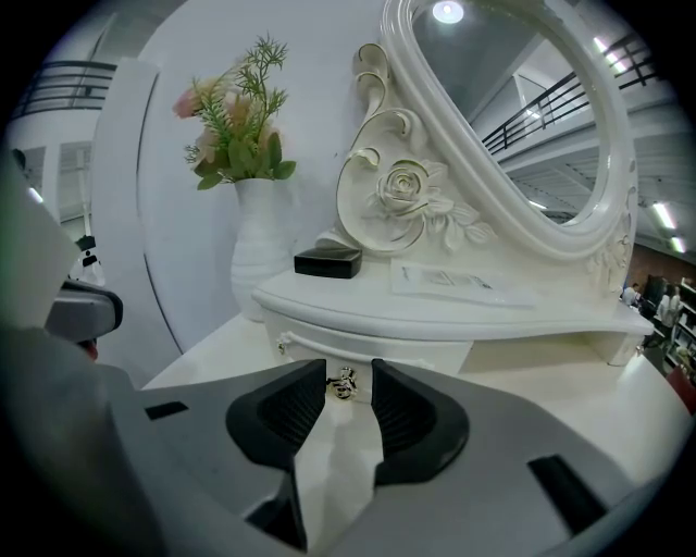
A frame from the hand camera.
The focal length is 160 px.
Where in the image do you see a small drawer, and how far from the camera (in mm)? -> (419, 354), 99 millimetres
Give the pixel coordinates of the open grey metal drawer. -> Open grey metal drawer not visible.
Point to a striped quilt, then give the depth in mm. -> Striped quilt not visible.
